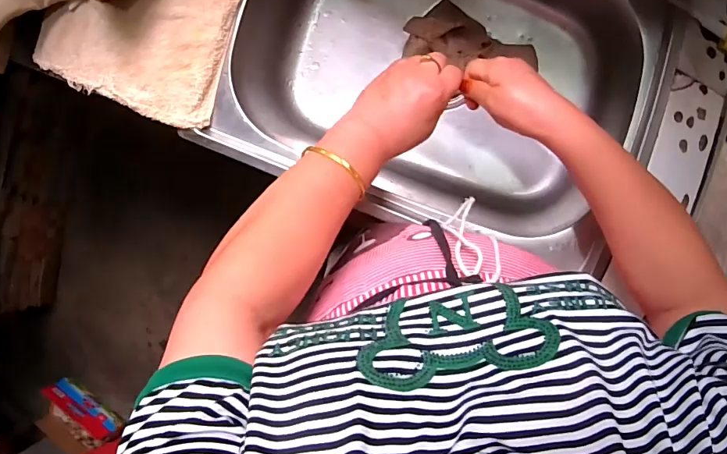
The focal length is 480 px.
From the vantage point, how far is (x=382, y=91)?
43.7cm

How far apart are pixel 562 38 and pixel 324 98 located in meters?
0.35

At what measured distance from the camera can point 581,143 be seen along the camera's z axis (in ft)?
1.23

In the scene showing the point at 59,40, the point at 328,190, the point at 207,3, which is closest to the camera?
the point at 328,190

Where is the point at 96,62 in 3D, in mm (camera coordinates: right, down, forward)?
(-353, -219, 545)

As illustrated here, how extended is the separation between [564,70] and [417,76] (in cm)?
30.2

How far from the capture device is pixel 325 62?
2.180 feet

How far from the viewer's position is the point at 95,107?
1543 mm

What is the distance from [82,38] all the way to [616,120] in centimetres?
70.6

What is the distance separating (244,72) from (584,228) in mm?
441

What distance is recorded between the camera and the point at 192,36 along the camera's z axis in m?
0.51

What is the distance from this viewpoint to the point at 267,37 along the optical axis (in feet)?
1.88

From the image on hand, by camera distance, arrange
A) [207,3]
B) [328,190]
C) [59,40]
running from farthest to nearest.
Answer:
[59,40]
[207,3]
[328,190]

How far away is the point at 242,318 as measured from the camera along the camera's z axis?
31.9cm

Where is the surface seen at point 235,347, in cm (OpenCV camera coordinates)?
(-8.0, 7.9, 29.6)

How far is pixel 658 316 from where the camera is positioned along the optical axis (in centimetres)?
34.7

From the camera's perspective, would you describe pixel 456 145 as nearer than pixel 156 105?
No

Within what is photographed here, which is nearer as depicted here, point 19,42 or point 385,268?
point 385,268

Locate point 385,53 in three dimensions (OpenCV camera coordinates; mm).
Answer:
(36, -245, 655)

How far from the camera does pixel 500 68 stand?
404 millimetres

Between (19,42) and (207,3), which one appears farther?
(19,42)

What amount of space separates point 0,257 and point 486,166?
1541mm

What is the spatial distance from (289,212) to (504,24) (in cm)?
45.0
